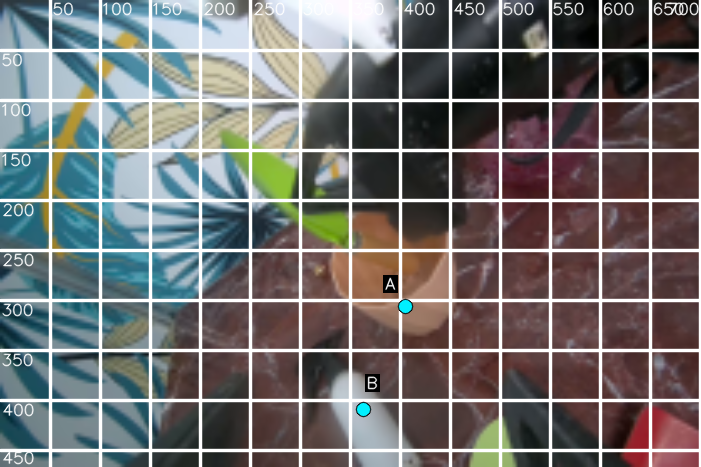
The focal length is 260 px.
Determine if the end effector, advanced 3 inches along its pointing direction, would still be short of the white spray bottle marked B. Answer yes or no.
Yes.
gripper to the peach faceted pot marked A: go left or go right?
Confirmed: right.
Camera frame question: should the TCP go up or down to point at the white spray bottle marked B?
I'd say down.
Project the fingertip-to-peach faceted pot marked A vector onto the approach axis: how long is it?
Around 4.9 inches forward.
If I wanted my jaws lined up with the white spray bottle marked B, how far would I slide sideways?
For the white spray bottle marked B: 0.4 inches left.
